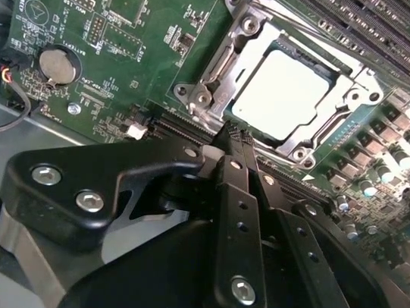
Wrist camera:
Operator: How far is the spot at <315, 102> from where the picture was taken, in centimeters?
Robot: 16.5 cm
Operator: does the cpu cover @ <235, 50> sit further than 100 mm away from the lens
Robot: yes
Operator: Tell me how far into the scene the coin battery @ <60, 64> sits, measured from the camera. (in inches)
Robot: 6.6 in
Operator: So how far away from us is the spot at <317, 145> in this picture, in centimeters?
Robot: 18.3 cm
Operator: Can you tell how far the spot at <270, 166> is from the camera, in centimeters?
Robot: 20.0 cm
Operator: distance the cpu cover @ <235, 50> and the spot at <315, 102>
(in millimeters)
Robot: 52 mm
